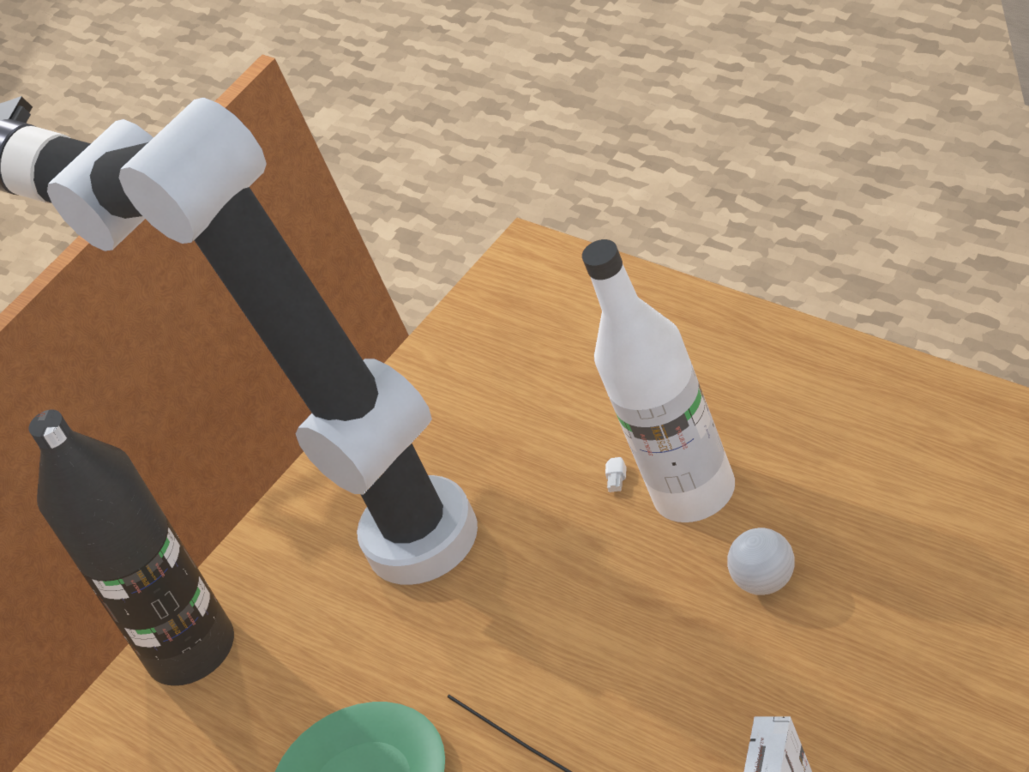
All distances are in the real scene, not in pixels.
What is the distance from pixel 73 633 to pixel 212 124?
2.864ft

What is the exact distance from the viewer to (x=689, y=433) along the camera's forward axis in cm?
222.8

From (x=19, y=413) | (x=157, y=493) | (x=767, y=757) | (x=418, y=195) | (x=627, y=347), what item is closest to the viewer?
(x=767, y=757)

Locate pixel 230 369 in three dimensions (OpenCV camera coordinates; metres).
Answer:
(-0.311, -0.018, 2.850)

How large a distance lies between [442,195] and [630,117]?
11.67 inches

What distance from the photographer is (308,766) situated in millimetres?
2231

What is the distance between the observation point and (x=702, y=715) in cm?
214.9

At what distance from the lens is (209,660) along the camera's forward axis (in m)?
2.345

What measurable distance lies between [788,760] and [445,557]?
1.455 ft

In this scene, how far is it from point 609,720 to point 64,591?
80.9 cm

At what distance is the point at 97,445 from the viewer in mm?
2204

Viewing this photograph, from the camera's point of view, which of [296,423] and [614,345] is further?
[296,423]

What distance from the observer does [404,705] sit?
2.237 meters

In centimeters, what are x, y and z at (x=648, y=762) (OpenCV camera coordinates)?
(11.0, 30.9, 213.3)

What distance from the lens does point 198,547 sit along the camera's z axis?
289.4 centimetres

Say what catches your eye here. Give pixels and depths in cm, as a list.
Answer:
- plug (615, 473): 235.0 cm

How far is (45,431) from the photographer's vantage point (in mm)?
2165

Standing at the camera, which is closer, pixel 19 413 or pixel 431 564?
pixel 431 564
